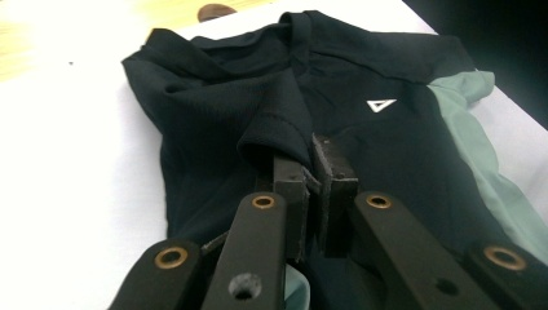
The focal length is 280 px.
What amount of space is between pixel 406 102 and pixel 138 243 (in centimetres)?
23.9

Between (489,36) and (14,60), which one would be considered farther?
(489,36)

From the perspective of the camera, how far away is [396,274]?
5.2 cm

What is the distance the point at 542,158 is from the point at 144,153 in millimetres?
403

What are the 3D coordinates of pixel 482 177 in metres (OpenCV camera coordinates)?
(0.175, 0.019, 0.234)

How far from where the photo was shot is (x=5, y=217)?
15.2cm

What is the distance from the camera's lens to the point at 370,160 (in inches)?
8.05

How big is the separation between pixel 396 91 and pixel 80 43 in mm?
281

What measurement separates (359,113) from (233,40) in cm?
12.9

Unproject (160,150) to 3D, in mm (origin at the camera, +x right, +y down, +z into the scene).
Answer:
(-77, -3, 190)

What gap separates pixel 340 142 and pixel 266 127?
11.7 centimetres

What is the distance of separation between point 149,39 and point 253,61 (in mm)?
86

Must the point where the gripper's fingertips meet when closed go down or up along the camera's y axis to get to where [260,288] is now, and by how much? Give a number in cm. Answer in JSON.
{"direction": "down", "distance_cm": 2.1}

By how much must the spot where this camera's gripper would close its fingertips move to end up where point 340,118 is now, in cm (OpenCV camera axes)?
(4.5, -3.3, 11.9)

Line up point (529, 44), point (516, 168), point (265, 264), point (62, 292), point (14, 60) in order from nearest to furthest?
point (265, 264), point (62, 292), point (14, 60), point (516, 168), point (529, 44)

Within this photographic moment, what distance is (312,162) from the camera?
0.101 meters

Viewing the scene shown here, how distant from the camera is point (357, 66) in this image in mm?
277

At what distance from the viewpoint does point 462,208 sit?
20.9 cm

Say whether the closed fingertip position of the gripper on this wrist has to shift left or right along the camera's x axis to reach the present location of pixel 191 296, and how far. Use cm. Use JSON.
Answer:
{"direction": "left", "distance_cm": 2.5}

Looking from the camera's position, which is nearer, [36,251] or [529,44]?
[36,251]

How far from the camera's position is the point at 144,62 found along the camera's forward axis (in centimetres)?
20.8

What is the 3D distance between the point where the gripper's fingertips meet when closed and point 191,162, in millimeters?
89

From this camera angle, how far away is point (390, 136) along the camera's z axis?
22.2 centimetres

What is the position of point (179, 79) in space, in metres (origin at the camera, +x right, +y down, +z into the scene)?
(-0.071, -0.057, 0.210)

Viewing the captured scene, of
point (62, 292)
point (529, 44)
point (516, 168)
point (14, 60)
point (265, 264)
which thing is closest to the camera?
point (265, 264)

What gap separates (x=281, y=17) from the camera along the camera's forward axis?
28.1 centimetres

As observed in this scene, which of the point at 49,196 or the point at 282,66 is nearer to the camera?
the point at 49,196
